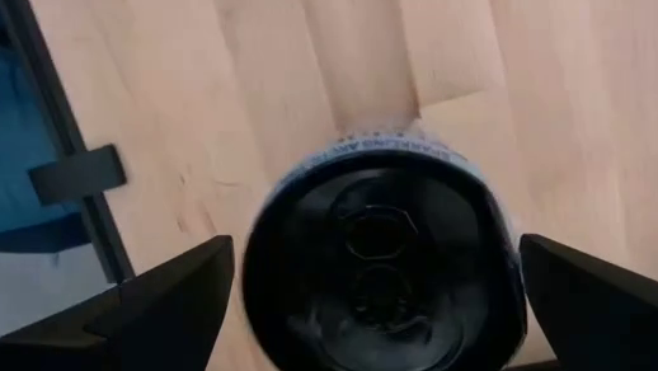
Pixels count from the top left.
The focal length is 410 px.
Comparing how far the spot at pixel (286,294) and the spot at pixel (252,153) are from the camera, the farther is the spot at pixel (252,153).
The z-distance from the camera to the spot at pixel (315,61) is 22 cm.
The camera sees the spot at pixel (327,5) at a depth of 21 cm.
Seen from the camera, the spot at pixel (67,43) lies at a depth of 24 cm.
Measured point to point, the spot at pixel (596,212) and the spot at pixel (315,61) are 17 cm apart.
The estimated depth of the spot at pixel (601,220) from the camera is 21 cm.
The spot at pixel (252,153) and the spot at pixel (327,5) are 9 cm apart.
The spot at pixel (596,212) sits 21 cm from the camera.
